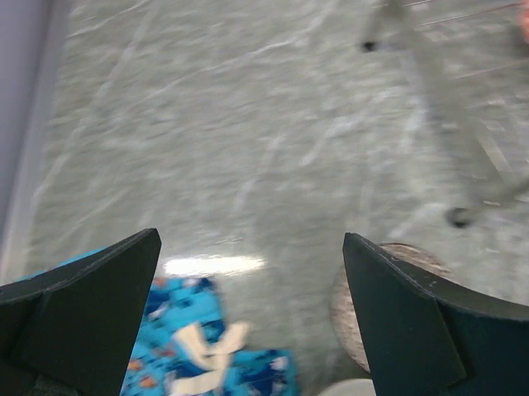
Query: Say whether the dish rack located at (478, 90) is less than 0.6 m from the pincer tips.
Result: Yes.
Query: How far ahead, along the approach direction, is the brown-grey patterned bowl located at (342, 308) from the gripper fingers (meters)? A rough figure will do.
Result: Around 0.02 m.
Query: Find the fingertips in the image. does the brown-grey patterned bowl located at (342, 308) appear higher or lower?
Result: Lower.
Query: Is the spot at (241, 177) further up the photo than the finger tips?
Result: Yes.
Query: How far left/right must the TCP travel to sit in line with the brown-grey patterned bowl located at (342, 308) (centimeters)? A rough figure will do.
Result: Right 7 cm.
